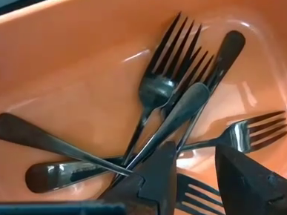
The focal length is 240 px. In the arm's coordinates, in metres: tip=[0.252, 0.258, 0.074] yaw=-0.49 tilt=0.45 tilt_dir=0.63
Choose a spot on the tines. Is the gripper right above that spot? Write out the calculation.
Tines: at (195, 196)
Spot straight below the gripper: (168, 140)
Offset right in the picture ≈ 0.018 m
Offset up in the picture ≈ -0.040 m
Picture right, in the arm's axes = (cos(yaw), sin(yaw)) = (cos(-0.49), sin(-0.49)) = (0.882, -0.471)
Picture up, in the arm's axes = (-sin(yaw), cos(yaw)) = (0.471, 0.882)
Move = offset right × picture right + offset up × picture up = 0.018 × (0.882, -0.471) + (-0.040) × (0.471, 0.882) = (-0.003, -0.044) m
New position = tip + move = (0.252, 0.258) + (-0.003, -0.044) = (0.249, 0.214) m
Distance to move = √((-0.003)² + (-0.044)²) = 0.044 m
Lined up (within 0.02 m)? 0.044 ≥ 0.02, so no
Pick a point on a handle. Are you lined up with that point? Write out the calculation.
Handle: at (191, 96)
Spot straight below the gripper: (168, 140)
Offset right in the picture ≈ 0.017 m
Offset up in the picture ≈ 0.033 m
Picture right, in the arm's axes = (cos(yaw), sin(yaw)) = (cos(-0.49), sin(-0.49)) = (0.882, -0.471)
Picture up, in the arm's axes = (-sin(yaw), cos(yaw)) = (0.471, 0.882)
Move = offset right × picture right + offset up × picture up = 0.017 × (0.882, -0.471) + 0.033 × (0.471, 0.882) = (0.031, 0.021) m
New position = tip + move = (0.252, 0.258) + (0.031, 0.021) = (0.283, 0.279) m
Distance to move = √(0.031² + 0.021²) = 0.037 m
Lined up (within 0.02 m)? 0.037 ≥ 0.02, so no
